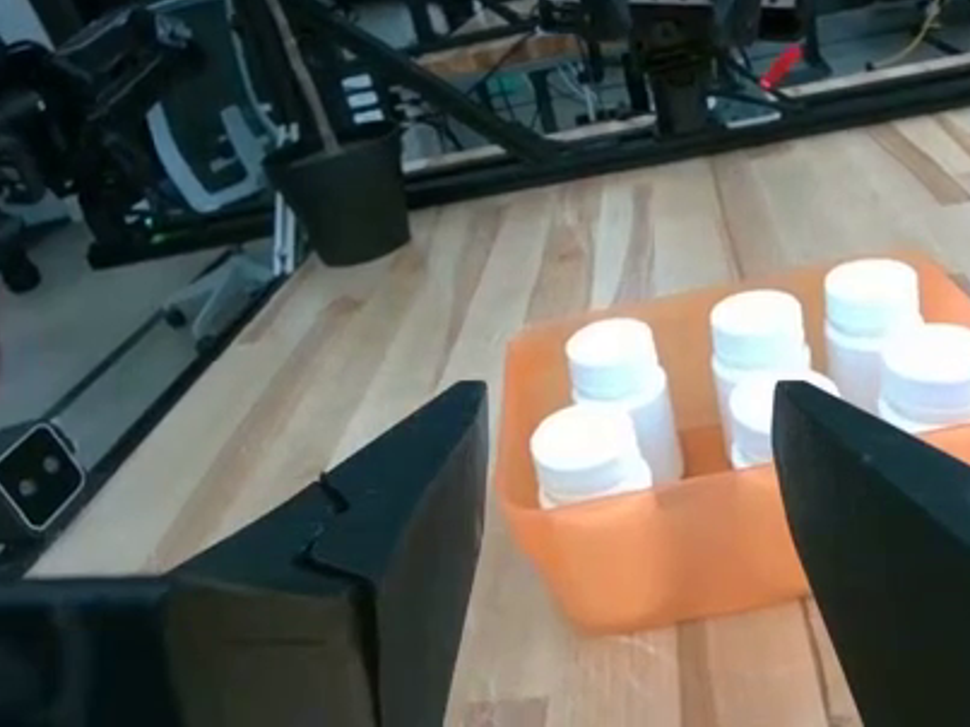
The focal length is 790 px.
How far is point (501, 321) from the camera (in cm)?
51.9
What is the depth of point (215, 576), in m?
0.06
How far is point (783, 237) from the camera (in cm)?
53.9
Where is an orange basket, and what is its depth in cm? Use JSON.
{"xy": [660, 557], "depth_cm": 25.4}
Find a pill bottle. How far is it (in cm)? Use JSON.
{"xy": [939, 393], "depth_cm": 25.4}
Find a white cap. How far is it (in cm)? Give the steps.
Position in the image: (870, 285)
Edge pixels: (826, 297), (918, 297)
Size in the image = 918 - 826 = 92 px
Physical size: about 3.1 cm
Depth = focal length * physical size / size in the image = 790 * 3.1 / 92 = 26.6 cm
